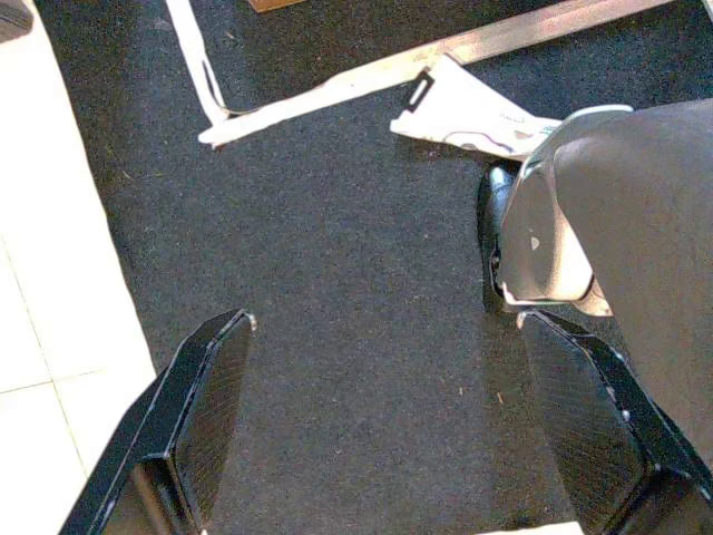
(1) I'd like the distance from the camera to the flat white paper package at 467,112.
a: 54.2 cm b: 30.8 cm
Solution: a
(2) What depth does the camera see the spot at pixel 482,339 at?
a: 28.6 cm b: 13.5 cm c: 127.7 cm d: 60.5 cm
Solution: d
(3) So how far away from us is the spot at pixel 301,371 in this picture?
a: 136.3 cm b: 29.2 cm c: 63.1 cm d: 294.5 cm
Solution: c
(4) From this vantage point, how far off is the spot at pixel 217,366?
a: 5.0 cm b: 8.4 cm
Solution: b
